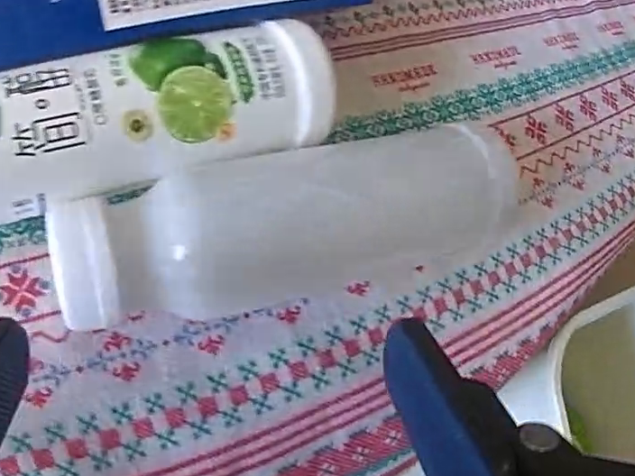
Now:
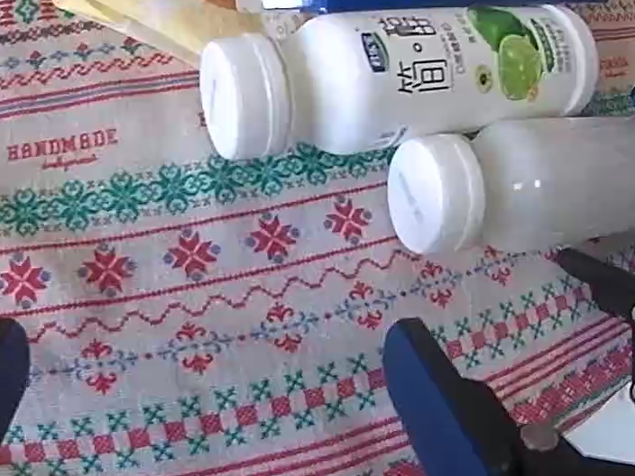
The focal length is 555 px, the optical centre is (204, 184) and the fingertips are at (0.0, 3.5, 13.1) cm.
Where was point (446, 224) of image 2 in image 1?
[72, 299]
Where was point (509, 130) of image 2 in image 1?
[172, 181]
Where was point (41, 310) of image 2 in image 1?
out of view
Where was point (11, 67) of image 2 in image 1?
out of view
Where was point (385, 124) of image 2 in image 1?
[13, 193]
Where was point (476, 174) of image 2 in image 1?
[101, 241]
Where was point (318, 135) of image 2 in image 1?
out of view
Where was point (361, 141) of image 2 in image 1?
out of view
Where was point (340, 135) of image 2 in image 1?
out of view
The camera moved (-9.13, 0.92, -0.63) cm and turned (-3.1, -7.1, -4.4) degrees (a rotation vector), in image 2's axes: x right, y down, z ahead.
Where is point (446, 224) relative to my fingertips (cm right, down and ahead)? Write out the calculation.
Match in image 1: (72, 299)
Lens distortion: noticeable, but triangulation still works here
With the camera's turn undone = (72, 299) rotated by (3.1, 7.1, 4.4) degrees = (137, 258)
Disparity in x = 137 - 446 = -309 px
Pixels from centre = 137 - 204 = -67 px
Depth = (focal length * move right - pixels from centre * move ahead) / disparity = (555 * (-9.13) - (-67) * (-0.63)) / (-309) = (-5067.15 - 42.21) / (-309) = -5109.36 / (-309) = 16.5 cm
Right of the camera ~ 7.7 cm
Down from the camera ~ 1.3 cm
Offset = (right, down, depth) - fingertips = (7.7, 1.3, 16.5) - (0.0, 3.5, 13.1) = (7.7, -2.2, 3.4) cm
Between the fingers? no
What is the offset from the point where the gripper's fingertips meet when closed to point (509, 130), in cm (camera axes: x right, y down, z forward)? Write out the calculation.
Match in image 1: (172, 181)
Lens distortion: too large to triangulate
Estimated depth ~ 16.6 cm
Right of the camera ~ 10.3 cm
Down from the camera ~ -1.8 cm
Offset = (right, down, depth) - fingertips = (10.3, -1.8, 16.6) - (0.0, 3.5, 13.1) = (10.3, -5.3, 3.5) cm
Between the fingers? no
